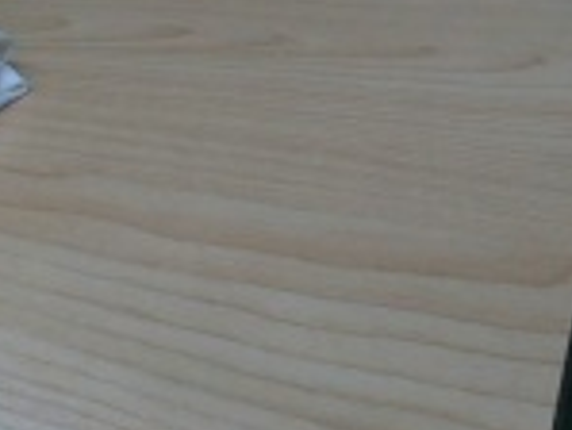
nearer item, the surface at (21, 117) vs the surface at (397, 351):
surface at (397, 351)
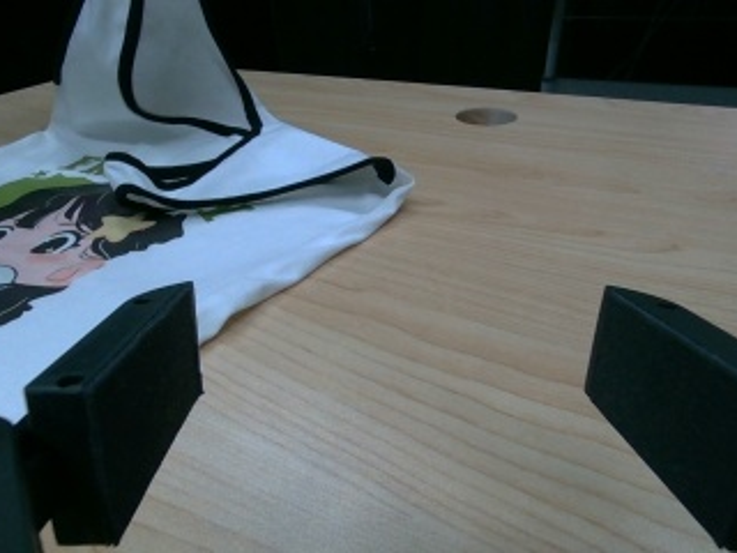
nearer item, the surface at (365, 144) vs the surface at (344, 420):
surface at (344, 420)
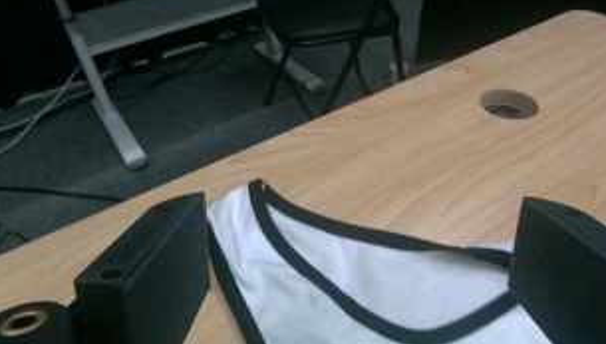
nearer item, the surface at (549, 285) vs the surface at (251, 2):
surface at (549, 285)
